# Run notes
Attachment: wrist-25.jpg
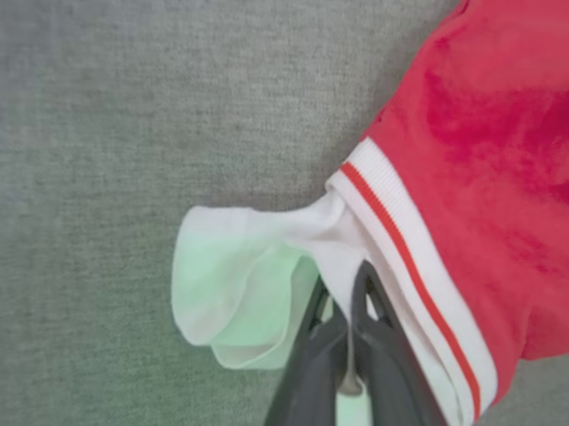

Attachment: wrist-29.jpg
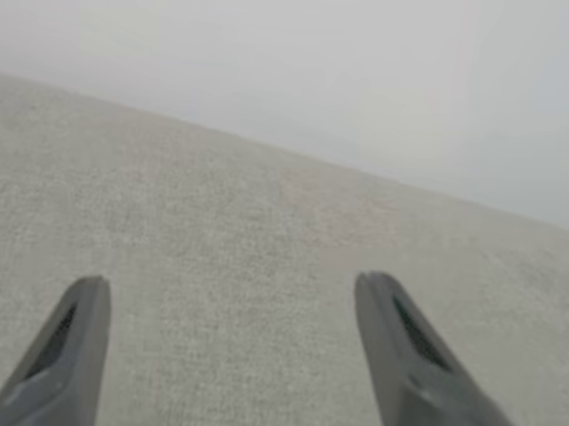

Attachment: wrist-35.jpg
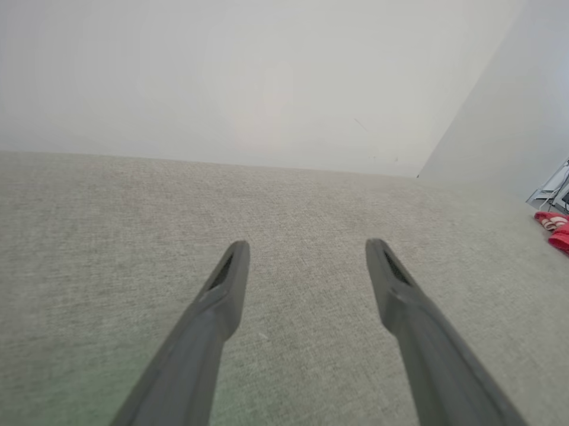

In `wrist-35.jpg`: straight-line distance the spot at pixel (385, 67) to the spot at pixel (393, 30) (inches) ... 2.1
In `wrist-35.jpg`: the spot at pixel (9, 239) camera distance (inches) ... 5.7
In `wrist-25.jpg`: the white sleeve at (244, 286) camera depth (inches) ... 4.2
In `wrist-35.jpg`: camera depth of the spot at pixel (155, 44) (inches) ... 13.2
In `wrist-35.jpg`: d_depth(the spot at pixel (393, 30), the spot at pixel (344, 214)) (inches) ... 7.3
